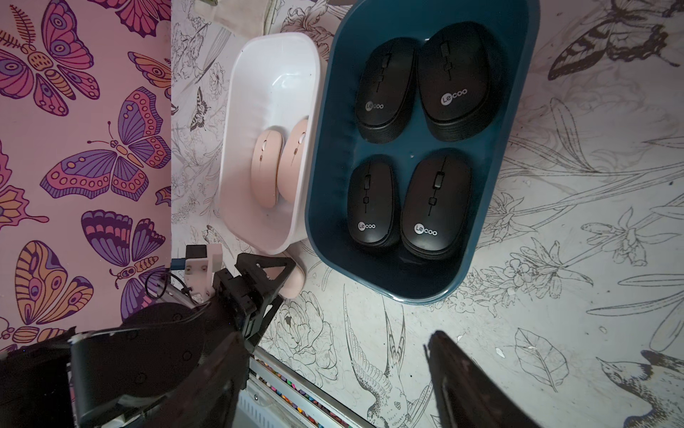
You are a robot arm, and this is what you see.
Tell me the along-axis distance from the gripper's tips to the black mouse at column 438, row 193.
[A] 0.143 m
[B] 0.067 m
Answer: A
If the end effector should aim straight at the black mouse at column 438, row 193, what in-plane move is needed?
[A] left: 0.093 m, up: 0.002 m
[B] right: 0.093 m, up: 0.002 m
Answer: B
